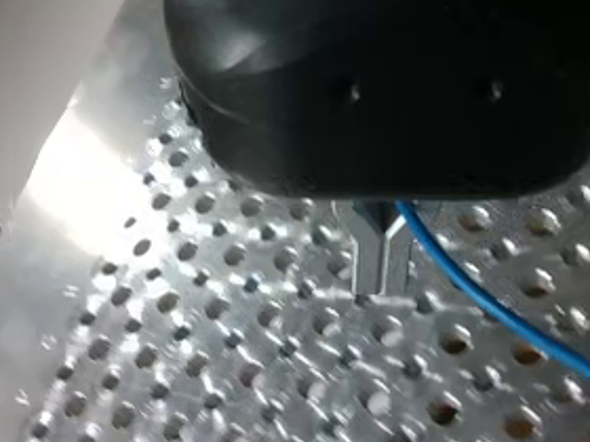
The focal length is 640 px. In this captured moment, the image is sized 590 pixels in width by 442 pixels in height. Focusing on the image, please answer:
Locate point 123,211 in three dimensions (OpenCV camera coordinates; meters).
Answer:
(-0.067, -0.004, 0.256)

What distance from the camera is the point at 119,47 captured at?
31.3 cm

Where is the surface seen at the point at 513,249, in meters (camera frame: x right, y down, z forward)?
(0.066, 0.009, 0.190)

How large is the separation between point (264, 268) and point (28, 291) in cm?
9.7

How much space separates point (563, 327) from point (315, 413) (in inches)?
2.93

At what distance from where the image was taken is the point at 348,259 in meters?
0.208

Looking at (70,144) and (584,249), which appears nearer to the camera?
(584,249)

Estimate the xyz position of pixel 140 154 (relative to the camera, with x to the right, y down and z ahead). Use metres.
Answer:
(-0.064, -0.027, 0.269)

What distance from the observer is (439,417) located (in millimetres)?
172

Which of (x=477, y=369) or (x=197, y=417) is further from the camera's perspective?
(x=197, y=417)

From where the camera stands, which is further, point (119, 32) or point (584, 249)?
point (119, 32)

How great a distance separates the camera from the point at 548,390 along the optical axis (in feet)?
0.542

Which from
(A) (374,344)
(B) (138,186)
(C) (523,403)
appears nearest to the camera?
(C) (523,403)

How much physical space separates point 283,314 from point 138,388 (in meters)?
0.054

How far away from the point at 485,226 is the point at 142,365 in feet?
0.401

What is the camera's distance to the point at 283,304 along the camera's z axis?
20.8 cm

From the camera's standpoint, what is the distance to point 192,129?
0.266m

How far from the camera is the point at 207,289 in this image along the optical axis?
0.222 m

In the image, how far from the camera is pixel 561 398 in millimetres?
163

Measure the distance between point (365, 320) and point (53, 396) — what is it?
0.111m

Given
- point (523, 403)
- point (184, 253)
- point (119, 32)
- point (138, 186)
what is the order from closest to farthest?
point (523, 403)
point (184, 253)
point (138, 186)
point (119, 32)

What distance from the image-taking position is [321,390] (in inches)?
7.43

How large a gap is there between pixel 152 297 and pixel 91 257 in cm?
3.6
